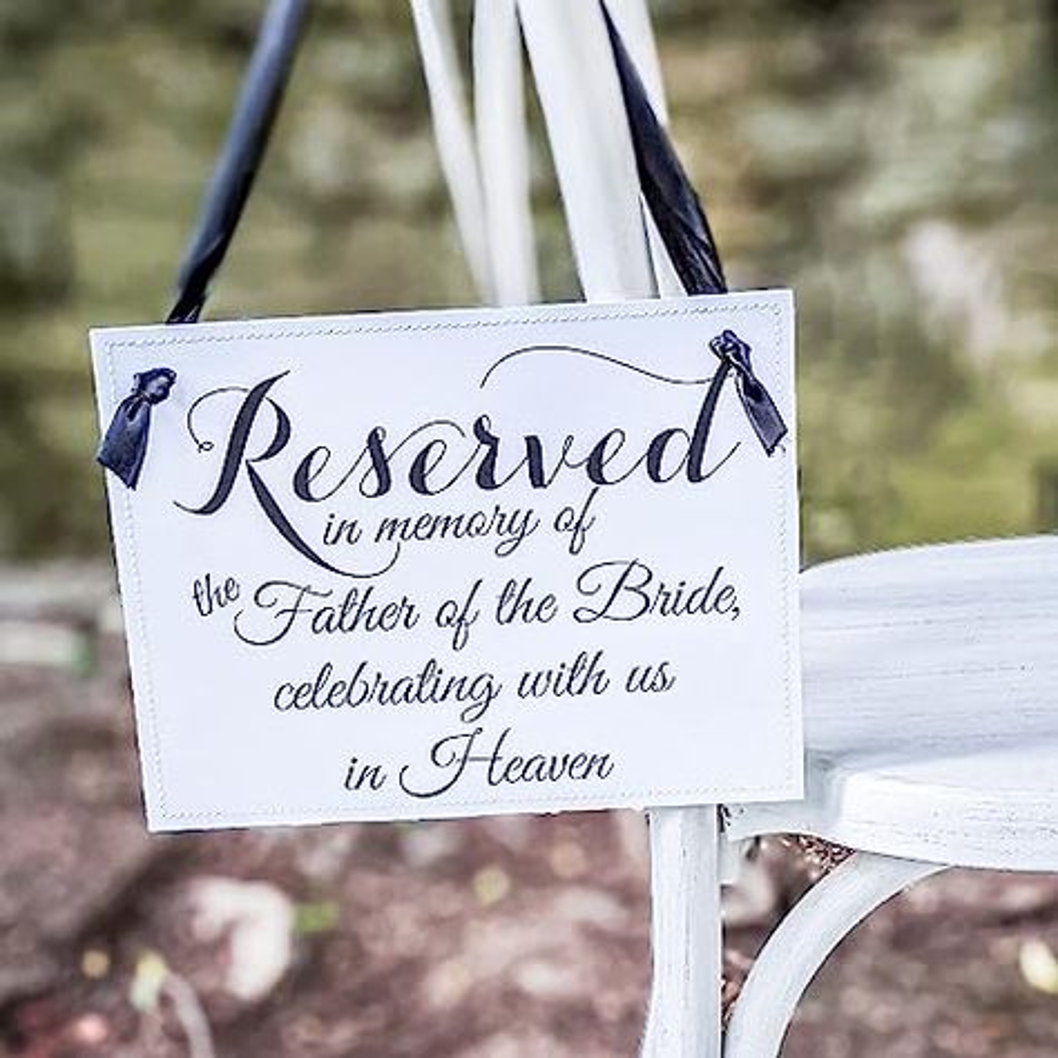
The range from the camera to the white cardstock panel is 1133mm.
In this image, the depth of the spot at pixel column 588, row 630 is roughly 1139mm.
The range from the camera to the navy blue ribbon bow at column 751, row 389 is 1113mm.
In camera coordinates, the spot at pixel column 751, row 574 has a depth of 1134mm.
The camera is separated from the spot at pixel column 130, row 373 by 1114mm.
